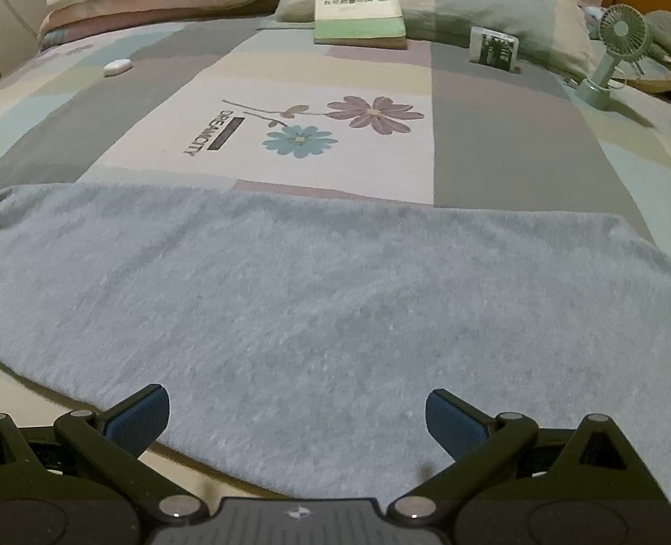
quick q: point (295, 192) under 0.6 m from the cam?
Yes
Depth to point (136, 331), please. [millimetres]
Somewhere near 227 mm.
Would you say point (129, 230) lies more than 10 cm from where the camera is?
Yes
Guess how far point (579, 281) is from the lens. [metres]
About 0.26 m from the camera.
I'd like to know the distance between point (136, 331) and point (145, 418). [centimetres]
About 14 cm, straight-line.
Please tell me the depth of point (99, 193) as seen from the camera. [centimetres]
It's roughly 31 cm from the lens.
